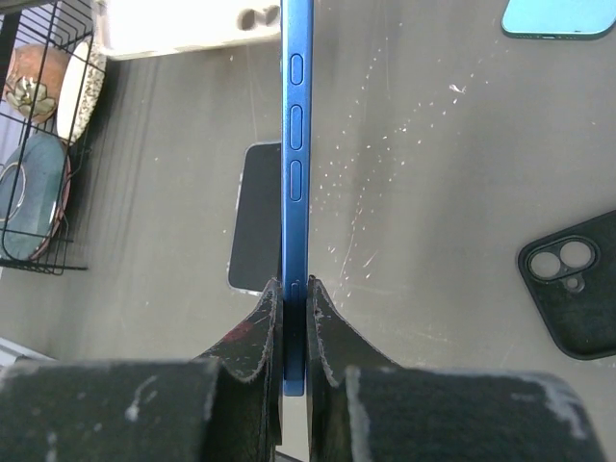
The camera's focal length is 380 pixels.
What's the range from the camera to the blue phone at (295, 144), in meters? 0.100 m
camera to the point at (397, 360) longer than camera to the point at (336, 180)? no
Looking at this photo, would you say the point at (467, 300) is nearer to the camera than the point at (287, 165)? no
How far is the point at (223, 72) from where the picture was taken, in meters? 0.451 m
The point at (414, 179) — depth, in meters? 0.302 m
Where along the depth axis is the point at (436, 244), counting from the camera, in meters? 0.284 m
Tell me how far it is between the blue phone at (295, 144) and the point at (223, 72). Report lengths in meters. 0.402 m
